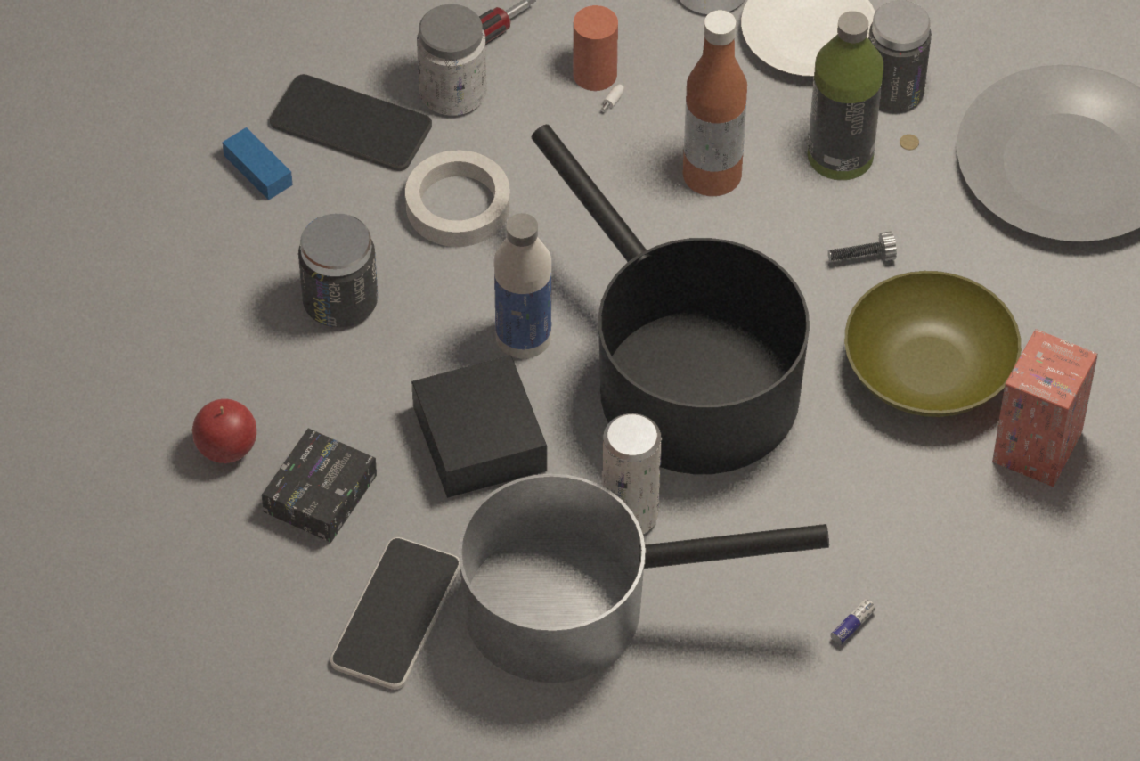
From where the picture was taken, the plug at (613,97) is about 3.78 m away.
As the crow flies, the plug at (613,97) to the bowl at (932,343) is 0.44 m.
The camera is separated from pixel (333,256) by 3.55 m.
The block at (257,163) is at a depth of 3.72 m.
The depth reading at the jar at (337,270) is 3.55 m.
